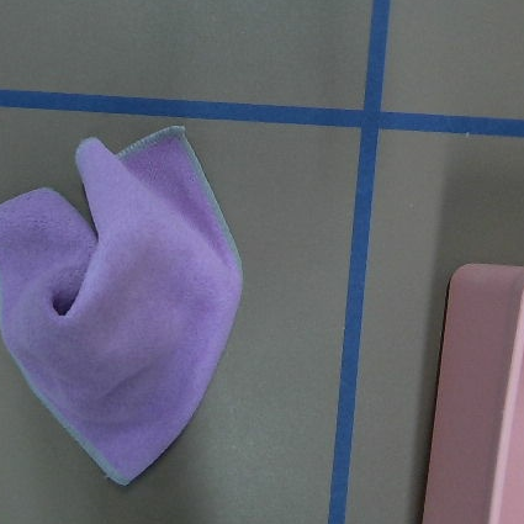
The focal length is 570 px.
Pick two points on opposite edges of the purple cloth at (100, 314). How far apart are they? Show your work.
Actual span ≈ 14.7 cm
Edges: (14, 356), (236, 249)
Span in pixels = √((236 - 14)² + (356 - 249)²) = 246 px
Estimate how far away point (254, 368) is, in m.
0.35
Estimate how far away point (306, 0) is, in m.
0.33
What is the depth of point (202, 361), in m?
0.34
